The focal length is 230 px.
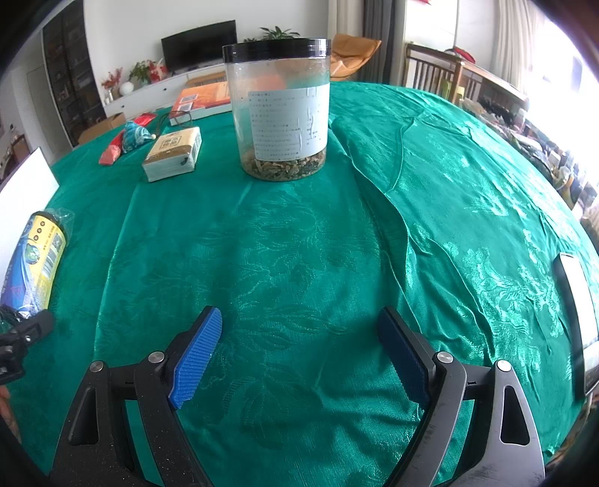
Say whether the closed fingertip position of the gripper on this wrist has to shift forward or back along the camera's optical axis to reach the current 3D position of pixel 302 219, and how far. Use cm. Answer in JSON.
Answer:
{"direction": "forward", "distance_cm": 3.4}

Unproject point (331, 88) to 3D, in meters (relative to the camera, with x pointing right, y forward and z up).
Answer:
(0.073, 0.398, 0.331)

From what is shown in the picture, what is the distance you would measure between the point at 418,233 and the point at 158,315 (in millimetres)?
182

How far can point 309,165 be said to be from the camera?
189mm

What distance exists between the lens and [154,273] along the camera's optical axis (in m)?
0.137

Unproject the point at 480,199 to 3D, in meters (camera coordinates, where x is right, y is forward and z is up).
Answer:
(0.190, 0.180, 0.050)

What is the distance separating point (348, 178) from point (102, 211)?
0.846ft

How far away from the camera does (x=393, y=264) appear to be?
135 mm

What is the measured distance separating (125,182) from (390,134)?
33.3 centimetres

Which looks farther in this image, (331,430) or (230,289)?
(230,289)

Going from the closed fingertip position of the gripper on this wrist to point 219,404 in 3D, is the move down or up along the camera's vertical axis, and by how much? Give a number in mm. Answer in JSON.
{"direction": "down", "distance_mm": 40}

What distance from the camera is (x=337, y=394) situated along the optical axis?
93 millimetres

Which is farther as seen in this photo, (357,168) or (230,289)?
(357,168)

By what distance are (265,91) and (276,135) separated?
0.036m

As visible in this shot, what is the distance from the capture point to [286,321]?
0.118m

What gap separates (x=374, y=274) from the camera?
133 mm

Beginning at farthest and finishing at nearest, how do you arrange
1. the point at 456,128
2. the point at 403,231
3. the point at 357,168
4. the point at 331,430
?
the point at 456,128
the point at 357,168
the point at 403,231
the point at 331,430

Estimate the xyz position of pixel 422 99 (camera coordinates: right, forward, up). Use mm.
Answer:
(296, 404, 350)

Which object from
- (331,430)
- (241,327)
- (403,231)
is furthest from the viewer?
(403,231)

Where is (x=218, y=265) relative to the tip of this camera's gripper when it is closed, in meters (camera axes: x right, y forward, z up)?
(-0.050, 0.011, 0.025)

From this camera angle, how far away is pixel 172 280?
0.438 ft

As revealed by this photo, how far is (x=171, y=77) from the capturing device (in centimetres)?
177.3

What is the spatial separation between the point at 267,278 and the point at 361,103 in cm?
36.6

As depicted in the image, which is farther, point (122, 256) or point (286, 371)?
point (122, 256)

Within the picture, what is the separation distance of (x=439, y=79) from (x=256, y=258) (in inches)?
87.67

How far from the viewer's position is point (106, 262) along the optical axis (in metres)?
0.143

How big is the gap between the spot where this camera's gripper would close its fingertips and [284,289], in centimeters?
1.5
